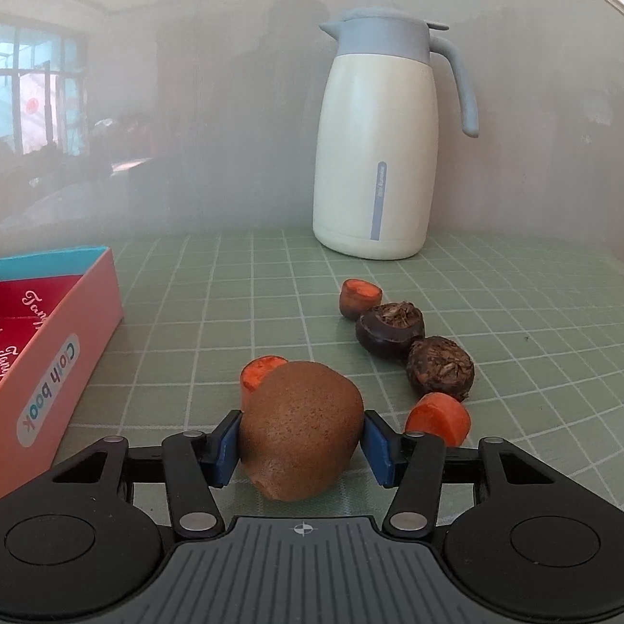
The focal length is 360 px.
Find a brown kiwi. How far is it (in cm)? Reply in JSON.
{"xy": [302, 432], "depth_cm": 12.2}
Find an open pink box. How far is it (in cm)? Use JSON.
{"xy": [64, 346], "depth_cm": 16.2}
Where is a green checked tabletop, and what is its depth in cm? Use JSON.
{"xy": [544, 384], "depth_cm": 20.2}
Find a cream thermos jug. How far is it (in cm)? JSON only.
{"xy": [376, 159], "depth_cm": 29.4}
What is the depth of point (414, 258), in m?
0.361
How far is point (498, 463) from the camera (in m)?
0.079
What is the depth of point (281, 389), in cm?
13.1
